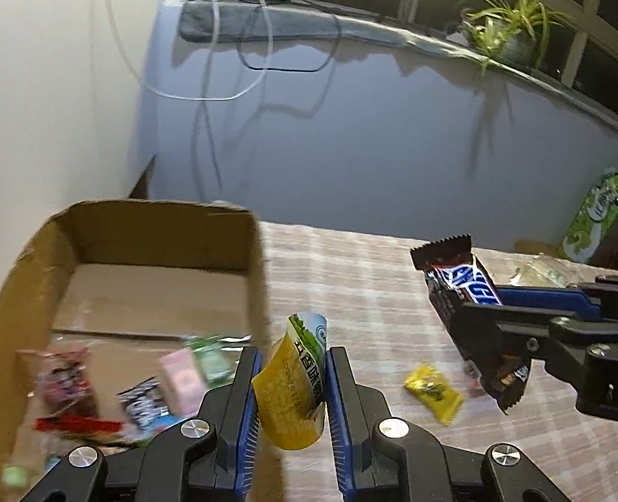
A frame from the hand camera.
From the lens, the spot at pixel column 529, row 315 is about 11.8cm away.
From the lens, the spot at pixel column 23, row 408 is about 17.2cm away.
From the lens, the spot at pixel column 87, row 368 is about 21.2cm away.
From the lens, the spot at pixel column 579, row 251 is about 87.0cm away.
